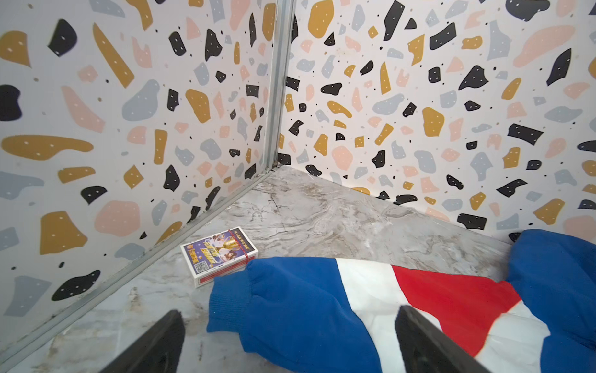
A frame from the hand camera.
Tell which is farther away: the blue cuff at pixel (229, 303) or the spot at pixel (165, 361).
Comparing how far the blue cuff at pixel (229, 303) and the spot at pixel (165, 361) are from the camera, the farther is the blue cuff at pixel (229, 303).
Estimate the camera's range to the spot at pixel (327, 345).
Looking through the camera, the spot at pixel (327, 345) is about 21.0 centimeters away.
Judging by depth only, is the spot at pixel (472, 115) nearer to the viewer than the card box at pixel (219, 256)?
no
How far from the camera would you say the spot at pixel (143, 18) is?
The distance between the lens and the spot at pixel (143, 18) is 26.6 centimeters.
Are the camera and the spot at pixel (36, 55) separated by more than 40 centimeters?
no
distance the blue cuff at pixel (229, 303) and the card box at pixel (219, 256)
Going straight from the blue cuff at pixel (229, 303) to the card box at pixel (219, 256) covers 7.5 centimeters.
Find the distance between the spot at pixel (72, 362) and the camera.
The camera is separated from the spot at pixel (72, 362) by 17.7 centimeters.
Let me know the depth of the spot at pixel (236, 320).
Relative to the camera, the spot at pixel (236, 320) sits at a depth of 21.3 centimeters.
